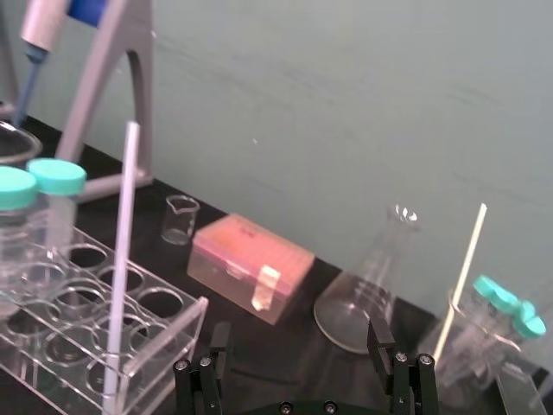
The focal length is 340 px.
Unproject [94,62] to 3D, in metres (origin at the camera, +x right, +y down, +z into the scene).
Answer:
(-0.205, -0.166, 0.373)

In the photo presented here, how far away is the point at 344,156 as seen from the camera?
2.346 ft

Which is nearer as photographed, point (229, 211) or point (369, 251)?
point (369, 251)

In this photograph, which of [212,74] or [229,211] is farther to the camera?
[229,211]

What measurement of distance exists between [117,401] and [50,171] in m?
0.15

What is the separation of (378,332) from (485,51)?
0.62 meters

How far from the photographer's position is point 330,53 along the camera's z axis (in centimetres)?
66.6

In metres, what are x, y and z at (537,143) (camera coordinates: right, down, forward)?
(0.454, -0.123, 0.594)

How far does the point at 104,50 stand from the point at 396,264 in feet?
1.27

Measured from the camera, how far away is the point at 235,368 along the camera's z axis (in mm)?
290

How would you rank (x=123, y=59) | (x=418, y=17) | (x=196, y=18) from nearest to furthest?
1. (x=418, y=17)
2. (x=196, y=18)
3. (x=123, y=59)

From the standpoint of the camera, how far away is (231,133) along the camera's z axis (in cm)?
78.8

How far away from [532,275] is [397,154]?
0.35 metres

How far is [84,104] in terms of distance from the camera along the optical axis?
380mm

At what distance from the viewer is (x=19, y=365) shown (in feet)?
0.74

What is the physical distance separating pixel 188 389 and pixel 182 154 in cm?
76.9

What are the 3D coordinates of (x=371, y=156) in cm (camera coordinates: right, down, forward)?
(18.6, -11.6, 69.6)

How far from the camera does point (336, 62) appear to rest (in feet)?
2.19

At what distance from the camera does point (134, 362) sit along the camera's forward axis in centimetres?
17.6

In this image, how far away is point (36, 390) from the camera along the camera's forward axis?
0.22 meters

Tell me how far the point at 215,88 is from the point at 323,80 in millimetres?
249

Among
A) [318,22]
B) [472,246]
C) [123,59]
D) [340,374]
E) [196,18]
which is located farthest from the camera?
[123,59]
